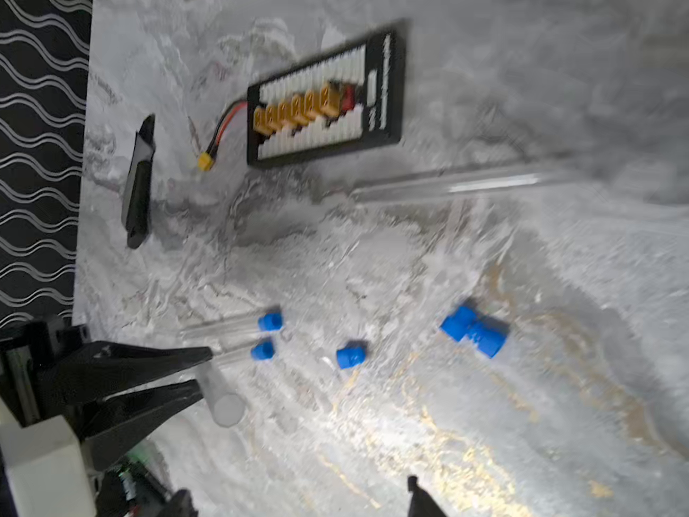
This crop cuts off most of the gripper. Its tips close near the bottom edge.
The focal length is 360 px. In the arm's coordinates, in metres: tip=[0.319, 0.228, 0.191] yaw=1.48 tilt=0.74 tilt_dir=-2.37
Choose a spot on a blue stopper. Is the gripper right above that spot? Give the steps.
Blue stopper: pixel (270, 322)
Spot straight below the gripper: (460, 389)
Gap right in the image ≈ -0.166 m
Gap up in the image ≈ 0.039 m
Image right, in the arm's axes = (cos(yaw), sin(yaw)) = (cos(1.48), sin(1.48)) = (0.091, 0.996)
Image up, in the arm's axes = (-sin(yaw), cos(yaw)) = (-0.996, 0.091)
Move = gap right × image right + gap up × image up = -0.166 × (0.091, 0.996) + 0.039 × (-0.996, 0.091) = (-0.054, -0.162) m
Goal = tip + move = (0.319, 0.228) + (-0.054, -0.162) = (0.265, 0.066) m
Distance to move = √((-0.054)² + (-0.162)²) = 0.171 m
Lined up (within 0.02 m)? 0.171 ≥ 0.02, so no
